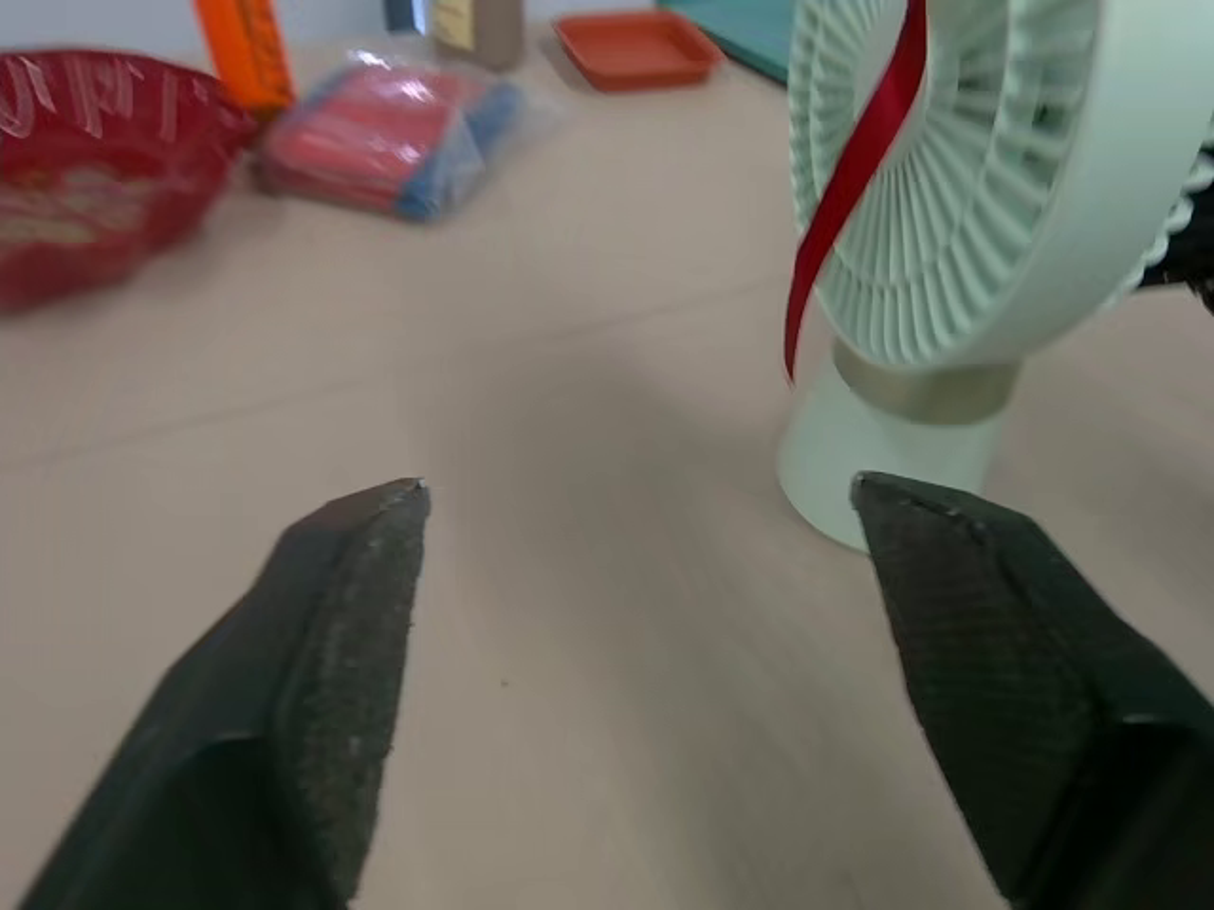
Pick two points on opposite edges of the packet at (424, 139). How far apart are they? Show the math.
Real size ≈ 13.7 cm
Edges: (290, 110), (499, 156)
Size in pixels = √((499 − 290)² + (156 − 110)²) = 214 px
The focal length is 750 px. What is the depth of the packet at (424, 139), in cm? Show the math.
Depth = focal length × real size ÷ size in pixels = 750 × 13.7 ÷ 214 = 48.0 cm
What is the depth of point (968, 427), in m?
0.25
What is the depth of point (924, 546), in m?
0.08
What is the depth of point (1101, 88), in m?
0.13
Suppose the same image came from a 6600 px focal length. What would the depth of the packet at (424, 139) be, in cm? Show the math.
Depth = focal length × real size ÷ size in pixels = 6600 × 13.7 ÷ 214 = 422.5 cm
